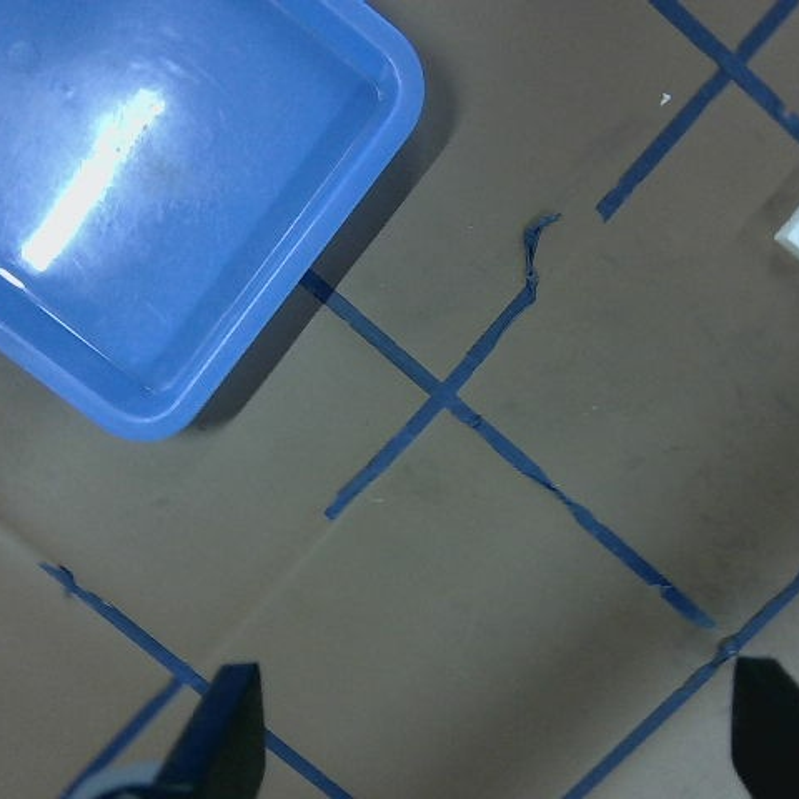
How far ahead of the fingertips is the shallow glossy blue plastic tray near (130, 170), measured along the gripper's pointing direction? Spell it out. Twenty-nine centimetres.
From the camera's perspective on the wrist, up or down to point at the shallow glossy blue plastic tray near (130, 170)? Up.
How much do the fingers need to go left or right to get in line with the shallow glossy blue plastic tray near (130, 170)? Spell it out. Left eighteen centimetres.
